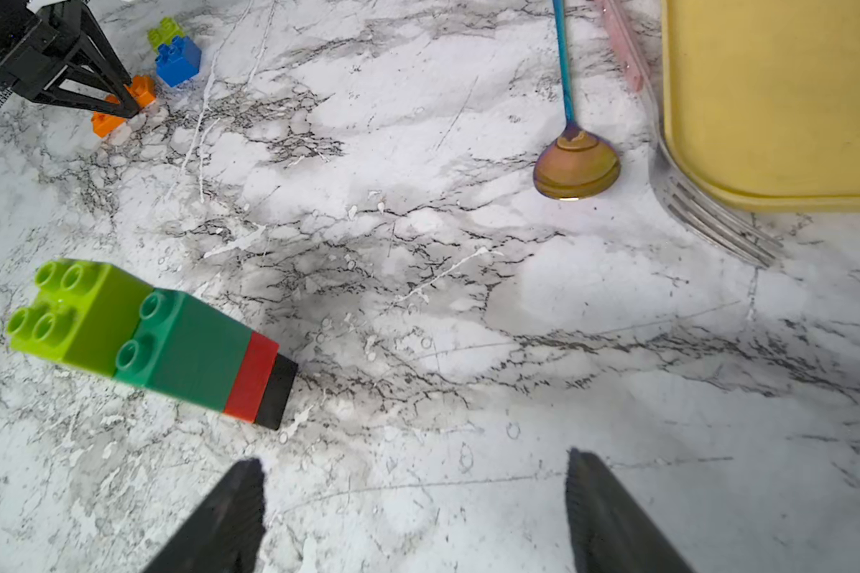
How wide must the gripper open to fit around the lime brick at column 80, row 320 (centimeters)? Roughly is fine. 3 cm
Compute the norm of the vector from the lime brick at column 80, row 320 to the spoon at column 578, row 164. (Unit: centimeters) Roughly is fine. 21 cm
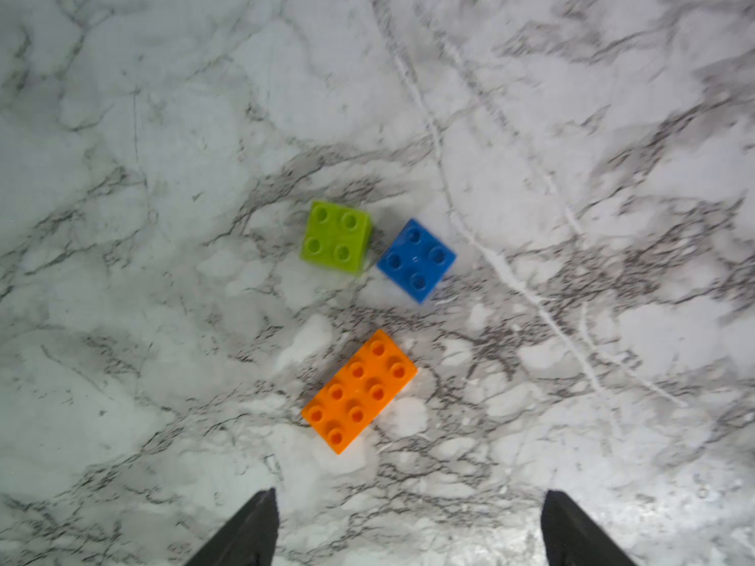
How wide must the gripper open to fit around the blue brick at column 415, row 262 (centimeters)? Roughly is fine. 3 cm
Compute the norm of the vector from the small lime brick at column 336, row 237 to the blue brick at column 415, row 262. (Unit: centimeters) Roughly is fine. 4 cm
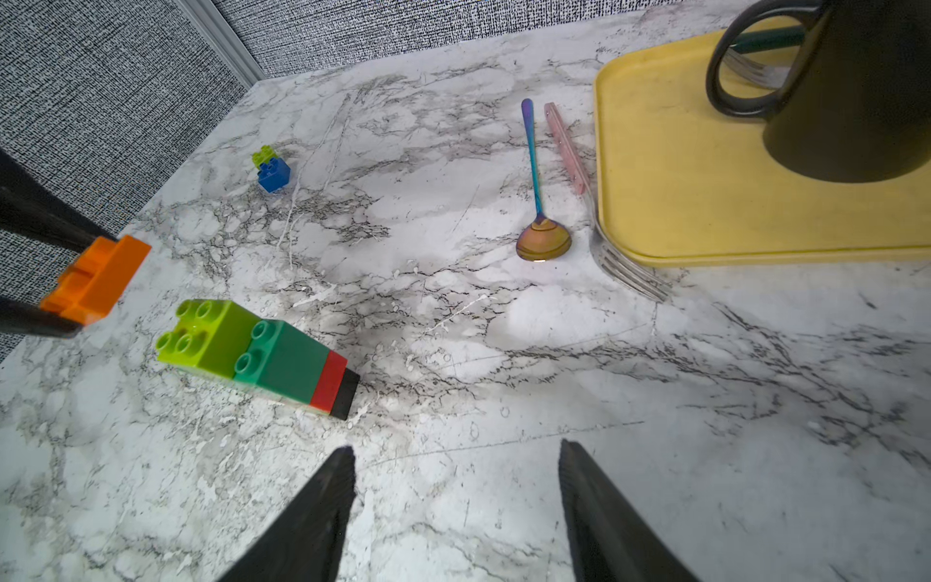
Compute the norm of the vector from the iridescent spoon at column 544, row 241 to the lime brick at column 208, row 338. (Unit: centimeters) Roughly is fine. 21 cm
